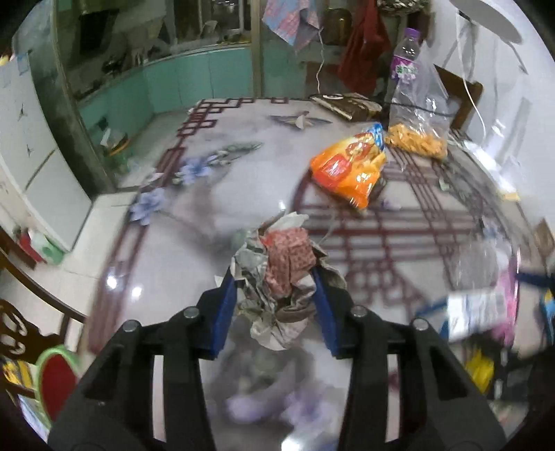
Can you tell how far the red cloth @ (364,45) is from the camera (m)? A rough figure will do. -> around 0.60 m
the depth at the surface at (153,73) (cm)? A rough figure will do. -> around 175 cm
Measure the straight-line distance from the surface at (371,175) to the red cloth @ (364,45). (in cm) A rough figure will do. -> around 77 cm
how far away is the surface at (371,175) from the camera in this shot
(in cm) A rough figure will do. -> around 25 cm
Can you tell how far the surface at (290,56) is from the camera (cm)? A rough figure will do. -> around 79 cm
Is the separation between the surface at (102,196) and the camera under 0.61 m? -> no
